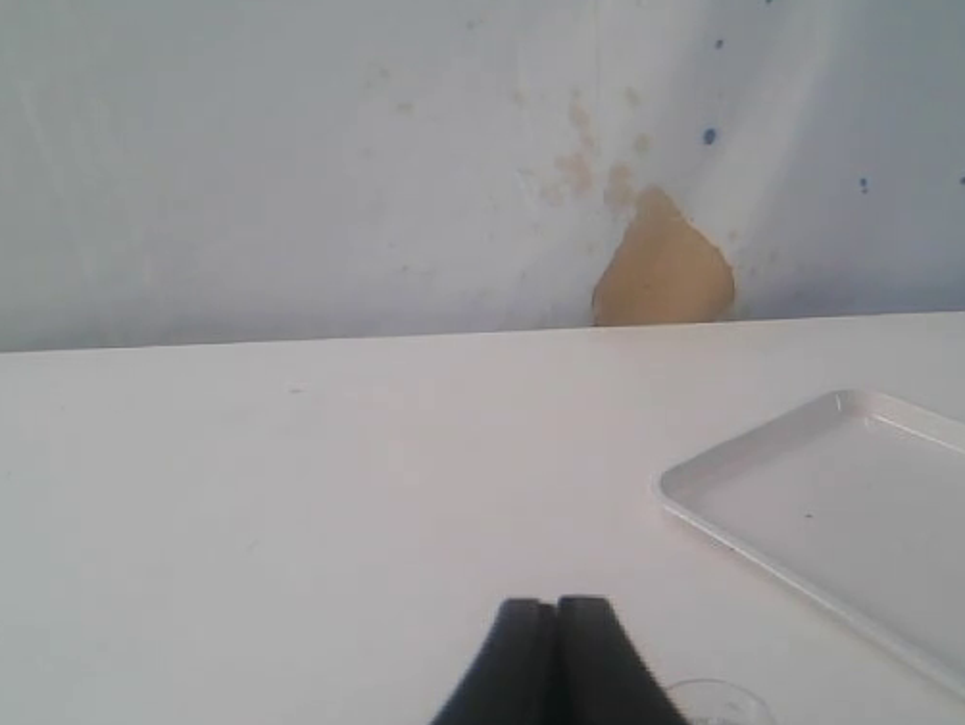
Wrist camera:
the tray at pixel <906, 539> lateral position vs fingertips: 17 cm right
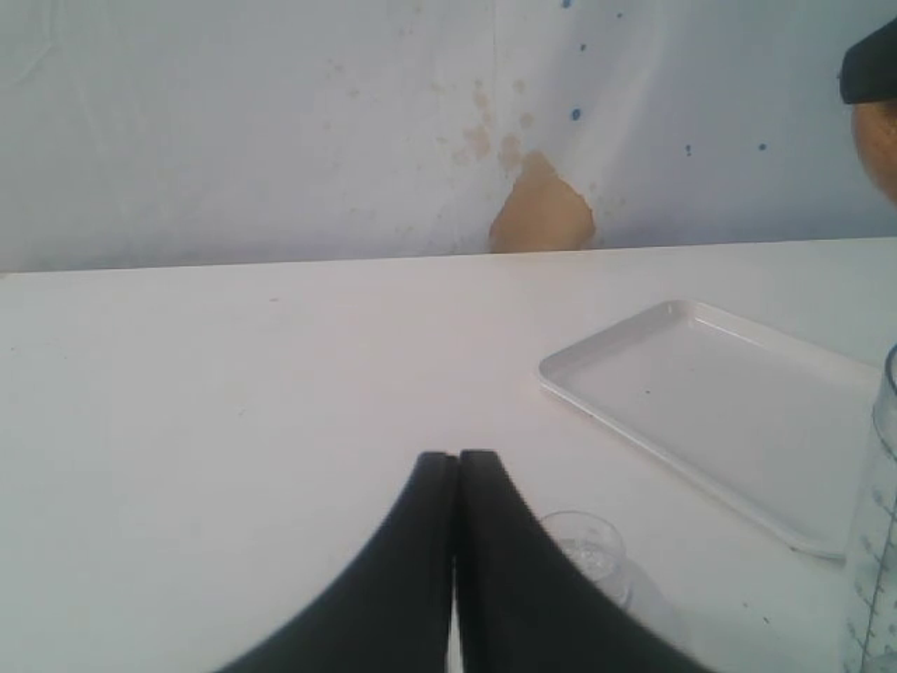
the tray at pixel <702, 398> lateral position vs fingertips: 17 cm right
